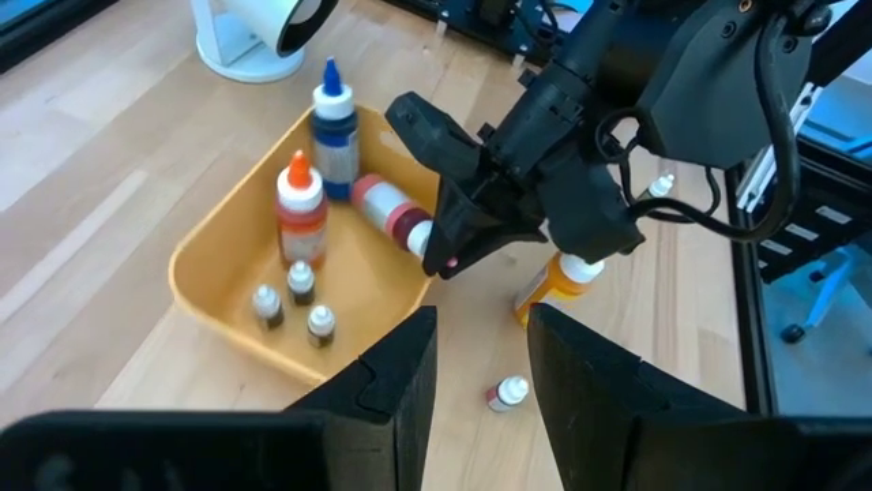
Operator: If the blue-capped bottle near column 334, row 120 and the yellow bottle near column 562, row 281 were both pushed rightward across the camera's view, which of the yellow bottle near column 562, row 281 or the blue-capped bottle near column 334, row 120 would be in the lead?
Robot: the yellow bottle
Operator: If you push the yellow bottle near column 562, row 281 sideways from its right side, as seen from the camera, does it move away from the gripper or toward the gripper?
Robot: toward the gripper
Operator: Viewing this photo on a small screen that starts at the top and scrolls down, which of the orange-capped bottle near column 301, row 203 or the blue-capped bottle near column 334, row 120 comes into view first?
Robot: the blue-capped bottle
